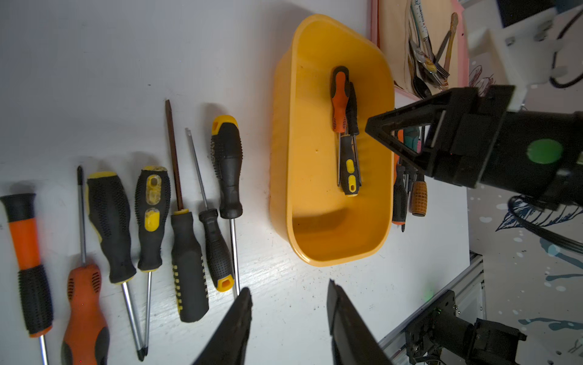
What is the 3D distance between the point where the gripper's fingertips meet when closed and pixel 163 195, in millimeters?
135

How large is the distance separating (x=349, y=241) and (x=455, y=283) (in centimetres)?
45.4

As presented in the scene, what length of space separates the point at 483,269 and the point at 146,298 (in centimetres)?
85.1

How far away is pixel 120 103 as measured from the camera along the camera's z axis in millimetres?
174

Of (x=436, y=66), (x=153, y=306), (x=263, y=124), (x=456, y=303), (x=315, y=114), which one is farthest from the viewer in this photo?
(x=456, y=303)

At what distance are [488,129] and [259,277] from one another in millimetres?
239

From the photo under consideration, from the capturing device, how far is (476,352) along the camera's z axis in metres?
0.357

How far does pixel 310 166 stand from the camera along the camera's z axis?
27.6cm

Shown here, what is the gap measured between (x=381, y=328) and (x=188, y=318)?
338mm

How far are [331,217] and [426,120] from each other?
0.171 metres

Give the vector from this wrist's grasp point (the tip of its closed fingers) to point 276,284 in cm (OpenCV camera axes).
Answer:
(-1.7, 7.1, 15.7)

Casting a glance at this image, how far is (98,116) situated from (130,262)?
0.115 meters

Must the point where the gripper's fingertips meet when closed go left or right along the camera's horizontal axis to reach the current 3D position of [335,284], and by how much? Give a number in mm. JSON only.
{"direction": "right", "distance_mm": 21}

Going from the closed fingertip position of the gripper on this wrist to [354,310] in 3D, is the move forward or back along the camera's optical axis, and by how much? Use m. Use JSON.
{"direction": "back", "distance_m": 0.019}

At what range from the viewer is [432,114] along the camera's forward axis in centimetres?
15.8

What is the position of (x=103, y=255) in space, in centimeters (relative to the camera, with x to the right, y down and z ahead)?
(-15.4, 5.9, 16.9)

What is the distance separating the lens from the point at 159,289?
0.189 meters

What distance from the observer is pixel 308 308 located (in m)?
0.277

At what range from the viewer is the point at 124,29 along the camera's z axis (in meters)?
0.176

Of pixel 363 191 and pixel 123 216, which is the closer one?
pixel 123 216

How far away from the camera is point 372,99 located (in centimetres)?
28.3

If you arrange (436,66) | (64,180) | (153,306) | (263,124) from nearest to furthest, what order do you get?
(64,180)
(153,306)
(263,124)
(436,66)

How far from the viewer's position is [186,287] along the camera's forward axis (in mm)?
176

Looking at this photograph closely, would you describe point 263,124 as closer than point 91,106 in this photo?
No

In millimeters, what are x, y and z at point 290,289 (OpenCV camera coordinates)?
(0, 133, 262)

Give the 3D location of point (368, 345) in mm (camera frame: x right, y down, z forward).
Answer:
(24, 47, 62)

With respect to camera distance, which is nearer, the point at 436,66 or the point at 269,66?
the point at 269,66
